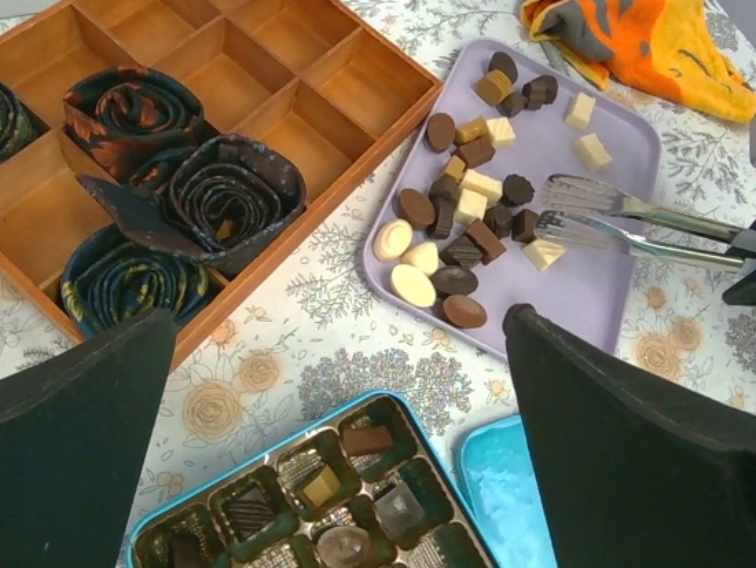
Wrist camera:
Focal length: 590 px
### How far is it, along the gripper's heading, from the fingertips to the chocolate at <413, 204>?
9.9 inches.

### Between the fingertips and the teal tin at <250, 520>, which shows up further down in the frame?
The teal tin at <250, 520>.

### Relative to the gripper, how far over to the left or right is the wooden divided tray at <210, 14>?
Left 4.5 inches.

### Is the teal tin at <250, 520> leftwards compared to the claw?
Yes.

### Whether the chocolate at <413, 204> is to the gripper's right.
Yes.

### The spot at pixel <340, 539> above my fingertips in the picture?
No.

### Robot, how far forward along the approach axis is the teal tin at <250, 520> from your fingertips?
0.7 inches.

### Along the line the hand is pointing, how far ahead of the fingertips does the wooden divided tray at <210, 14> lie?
15.1 inches.

